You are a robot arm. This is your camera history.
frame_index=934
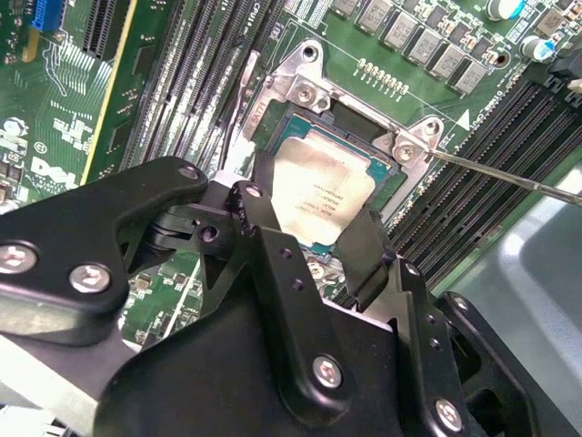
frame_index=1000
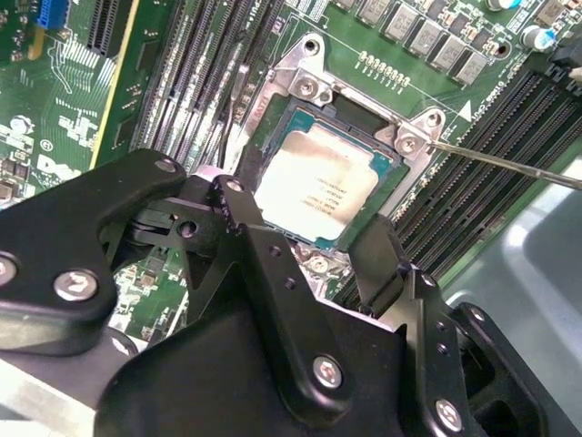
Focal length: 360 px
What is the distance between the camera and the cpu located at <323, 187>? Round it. 15 centimetres
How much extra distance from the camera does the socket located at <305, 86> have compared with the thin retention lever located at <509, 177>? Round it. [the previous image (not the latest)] 3 centimetres
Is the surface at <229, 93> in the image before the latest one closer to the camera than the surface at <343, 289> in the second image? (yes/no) Yes
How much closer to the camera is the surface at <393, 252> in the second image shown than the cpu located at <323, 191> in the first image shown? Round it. 3 centimetres
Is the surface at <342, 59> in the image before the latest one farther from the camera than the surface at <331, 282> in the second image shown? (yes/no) No
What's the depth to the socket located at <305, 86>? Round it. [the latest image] 14 centimetres
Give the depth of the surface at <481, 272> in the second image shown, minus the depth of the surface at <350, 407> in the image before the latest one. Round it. 11 centimetres
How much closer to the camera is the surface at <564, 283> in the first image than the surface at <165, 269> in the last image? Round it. 5 centimetres
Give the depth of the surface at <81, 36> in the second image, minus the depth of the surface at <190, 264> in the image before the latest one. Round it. -5 centimetres
